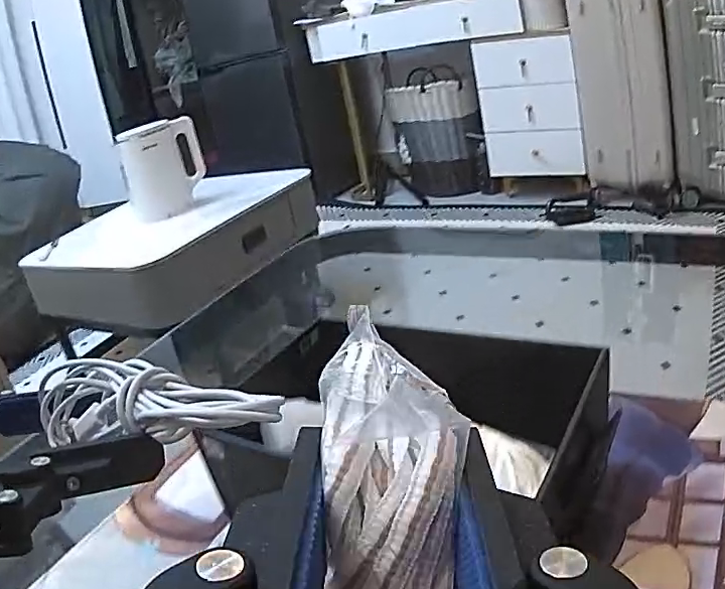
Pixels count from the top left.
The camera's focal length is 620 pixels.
- the spot at pixel (644, 511) camera depth: 0.27 m
- depth order the spot at pixel (619, 497) vs the spot at pixel (264, 91) - farther: The spot at pixel (264, 91)
- which nearer the spot at pixel (385, 580) vs the spot at pixel (602, 2): The spot at pixel (385, 580)
